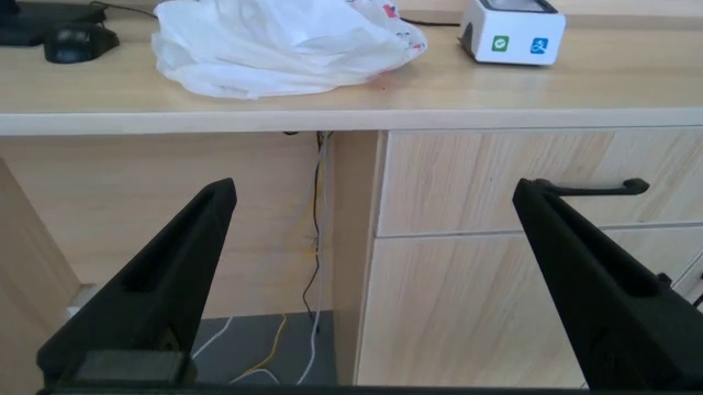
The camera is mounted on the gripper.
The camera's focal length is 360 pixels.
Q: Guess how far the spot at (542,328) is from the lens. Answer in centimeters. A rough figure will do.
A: around 60 centimeters
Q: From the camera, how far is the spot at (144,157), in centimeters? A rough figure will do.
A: around 83 centimeters
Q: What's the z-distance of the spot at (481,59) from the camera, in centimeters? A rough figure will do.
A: around 44 centimeters
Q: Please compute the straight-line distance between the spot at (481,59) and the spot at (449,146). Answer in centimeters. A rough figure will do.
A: around 16 centimeters
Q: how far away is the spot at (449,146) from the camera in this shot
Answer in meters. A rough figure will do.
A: around 0.36 meters
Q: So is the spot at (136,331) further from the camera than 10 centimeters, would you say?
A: no
